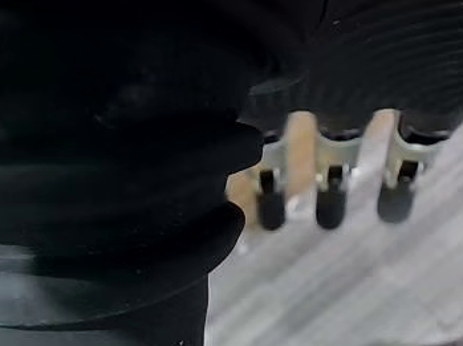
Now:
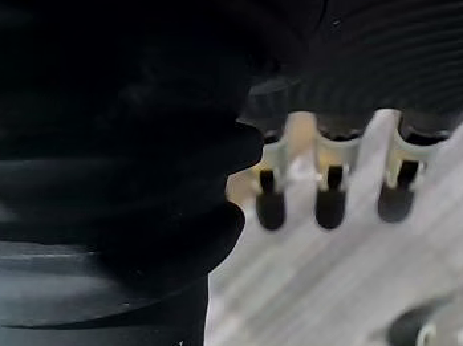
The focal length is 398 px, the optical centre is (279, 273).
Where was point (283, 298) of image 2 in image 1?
[272, 338]
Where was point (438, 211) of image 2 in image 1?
[432, 261]
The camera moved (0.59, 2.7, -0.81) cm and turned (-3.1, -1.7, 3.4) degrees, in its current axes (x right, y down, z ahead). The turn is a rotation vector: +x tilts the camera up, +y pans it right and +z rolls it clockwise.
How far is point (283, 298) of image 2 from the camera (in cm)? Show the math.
Same point in image 1: (272, 338)
Lens distortion: small
Corrected for the turn = (272, 338) rotated by (3.1, 1.7, -3.4) degrees = (287, 316)
Parallax in y = 316 - 298 = 18 px
Pixels from centre = 316 - 273 = 43 px
Depth = (focal length · move down - pixels from centre · move ahead) / parallax = (398 · 2.7 - 43 · (-0.81)) / 18 = (1074.6 - (-34.83)) / 18 = 1109.43 / 18 = 61.6 cm
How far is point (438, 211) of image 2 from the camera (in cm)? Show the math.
Same point in image 1: (432, 261)
Lens distortion: small
Corrected for the turn = (432, 261) rotated by (3.1, 1.7, -3.4) degrees = (445, 230)
Parallax in y = 230 - 211 = 19 px
Pixels from centre = 230 - 273 = -43 px
Depth = (focal length · move down - pixels from centre · move ahead) / parallax = (398 · 2.7 - (-43) · (-0.81)) / 19 = (1074.6 - 34.83) / 19 = 1039.77 / 19 = 54.7 cm
